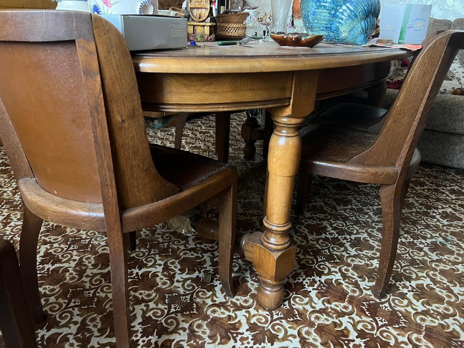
The camera sees the gray plastic box at (150, 31) at a depth of 1.29 m.
The distance between the camera and the wooden bowl at (296, 39) comes out to 1.78 m.
Comparing the wicker basket at (231, 25) and point (136, 295), the more distant object is the wicker basket at (231, 25).
